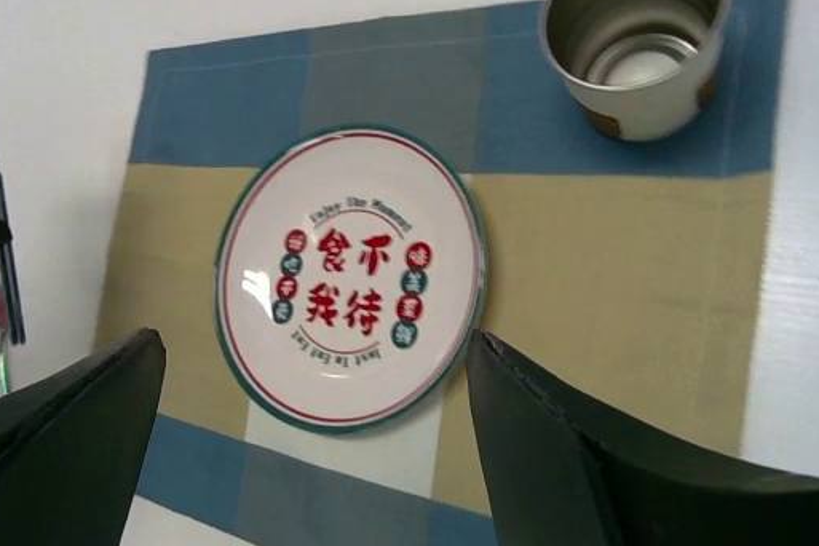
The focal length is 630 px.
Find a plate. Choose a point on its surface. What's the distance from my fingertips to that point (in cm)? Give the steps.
Where the fingertips would meet: pixel (313, 344), depth ≈ 14.9 cm
Plate: pixel (352, 257), depth ≈ 41.7 cm
Forward = object depth - fingertip depth = 41.7 - 14.9 = 26.8 cm
Right of the fingertips ≈ 1.4 cm
Down from the fingertips ≈ -2.8 cm
Straight-line distance = sqrt(forward^2 + right^2 + down^2) = sqrt(26.8^2 + 1.4^2 + (-2.8)^2) = 27.0 cm
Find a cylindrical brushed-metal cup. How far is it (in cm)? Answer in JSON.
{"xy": [636, 13], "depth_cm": 32.9}
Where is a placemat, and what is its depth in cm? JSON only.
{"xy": [629, 248], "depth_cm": 33.5}
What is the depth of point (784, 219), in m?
0.30
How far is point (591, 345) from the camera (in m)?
0.34
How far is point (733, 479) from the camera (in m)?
0.06
